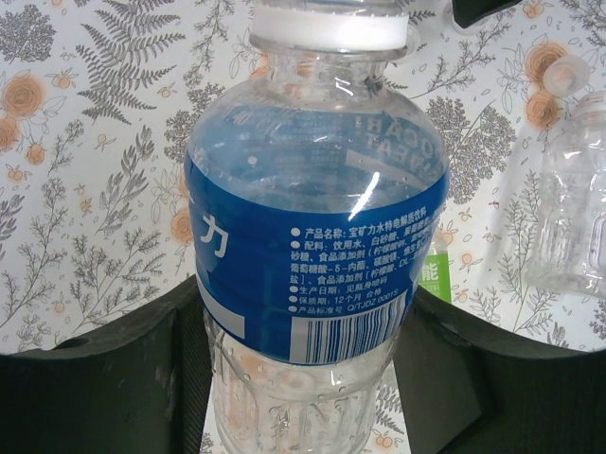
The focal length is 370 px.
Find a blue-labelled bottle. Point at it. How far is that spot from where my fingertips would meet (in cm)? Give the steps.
Where the fingertips would meet: at (302, 274), depth ~ 14.9 cm
Blue-labelled bottle: at (316, 169), depth ~ 6.9 cm
Ahead = object depth - fingertip depth = 6.9 - 14.9 = -8.0 cm
Right of the fingertips ~ 0.2 cm
Down from the fingertips ~ -2.9 cm
Distance = sqrt(ahead**2 + right**2 + down**2) = sqrt((-8.0)**2 + 0.2**2 + (-2.9)**2) = 8.5 cm
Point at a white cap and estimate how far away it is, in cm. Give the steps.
Position in the image: (566, 75)
Edges: (550, 92), (583, 60)
Span in pixels = sqrt((583 - 550)**2 + (92 - 60)**2) = 46 px
Actual span ~ 3.8 cm
Depth = focal length * actual span / span in pixels = 370 * 3.8 / 46 = 30.6 cm
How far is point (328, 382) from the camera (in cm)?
9.2
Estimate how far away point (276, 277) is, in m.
0.07
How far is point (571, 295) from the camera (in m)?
0.31
